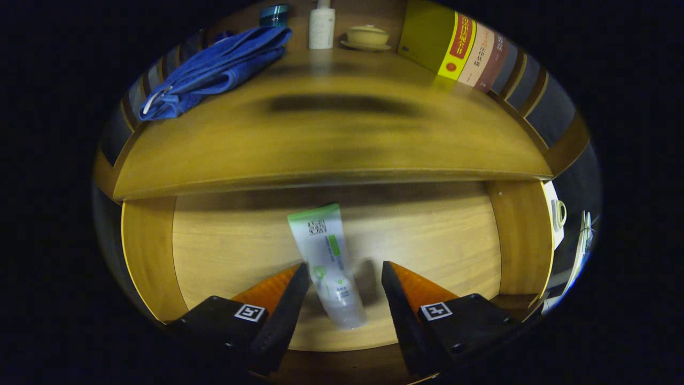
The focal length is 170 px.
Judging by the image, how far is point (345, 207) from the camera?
0.175 meters

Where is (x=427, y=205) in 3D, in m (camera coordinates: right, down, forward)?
(0.089, 0.008, 0.180)

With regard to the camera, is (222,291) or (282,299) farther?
(222,291)

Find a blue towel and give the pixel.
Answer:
(214, 70)

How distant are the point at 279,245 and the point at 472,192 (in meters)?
0.243

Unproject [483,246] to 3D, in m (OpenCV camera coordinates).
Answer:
(0.182, 0.072, 0.171)

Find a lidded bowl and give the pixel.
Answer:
(367, 36)

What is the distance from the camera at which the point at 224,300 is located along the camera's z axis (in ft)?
0.207

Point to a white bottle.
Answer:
(321, 27)

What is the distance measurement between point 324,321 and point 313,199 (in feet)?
0.486

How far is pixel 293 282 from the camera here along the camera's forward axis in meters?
0.114

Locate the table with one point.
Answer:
[331,139]

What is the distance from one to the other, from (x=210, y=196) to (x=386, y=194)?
0.680ft

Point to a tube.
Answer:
[327, 262]

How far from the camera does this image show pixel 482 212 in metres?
0.183

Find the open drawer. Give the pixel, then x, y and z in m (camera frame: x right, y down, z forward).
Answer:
(427, 241), at (0.088, 0.052, 0.170)

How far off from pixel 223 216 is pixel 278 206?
70 mm

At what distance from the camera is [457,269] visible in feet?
0.537

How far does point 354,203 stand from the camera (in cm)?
17.7

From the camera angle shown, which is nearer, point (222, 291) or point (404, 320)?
point (404, 320)

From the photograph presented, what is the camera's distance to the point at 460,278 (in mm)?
161

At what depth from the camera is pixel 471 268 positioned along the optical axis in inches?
6.45
